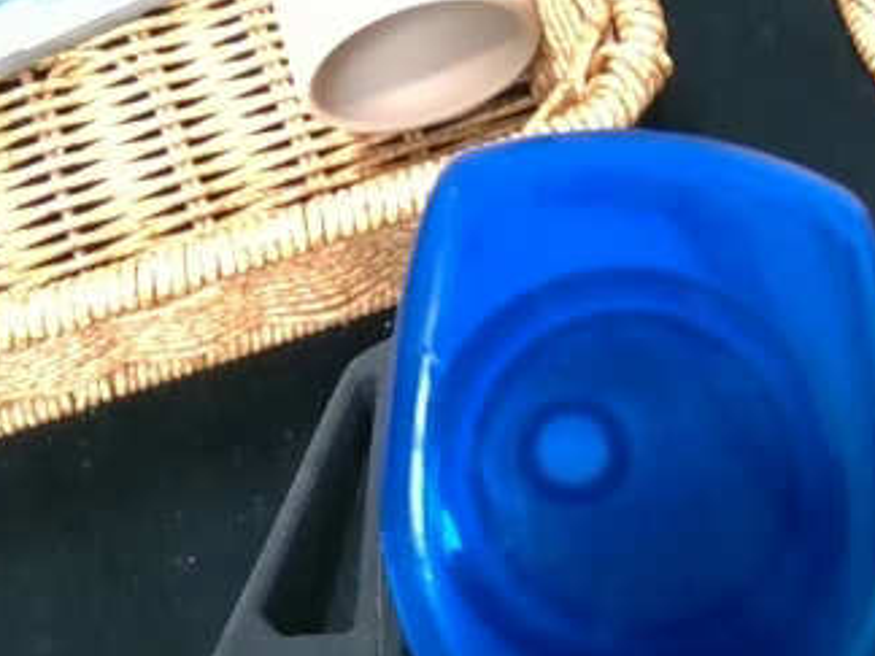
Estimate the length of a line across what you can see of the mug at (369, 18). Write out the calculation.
True size ≈ 5.4 cm
Opposite edges: (279, 18), (536, 18)
Size in the image = 536 - 279 = 257 px
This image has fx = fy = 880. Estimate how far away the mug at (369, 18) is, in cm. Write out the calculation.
Depth = focal length * true size / size in the image = 880 * 5.4 / 257 = 18.5 cm
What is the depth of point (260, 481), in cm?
21.0
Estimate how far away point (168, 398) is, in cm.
21.2
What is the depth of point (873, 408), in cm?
6.2
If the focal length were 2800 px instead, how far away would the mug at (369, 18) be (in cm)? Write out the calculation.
Depth = focal length * true size / size in the image = 2800 * 5.4 / 257 = 58.8 cm
